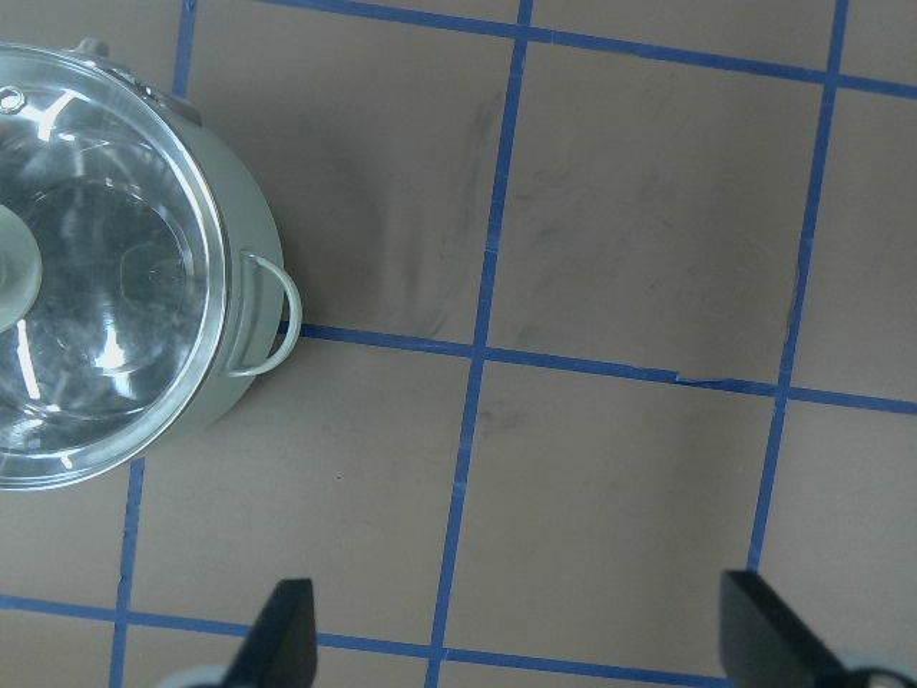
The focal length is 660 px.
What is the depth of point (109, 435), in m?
0.376
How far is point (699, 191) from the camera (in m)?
0.494
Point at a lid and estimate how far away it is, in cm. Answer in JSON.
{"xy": [112, 264], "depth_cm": 42.7}
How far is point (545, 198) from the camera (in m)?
0.491
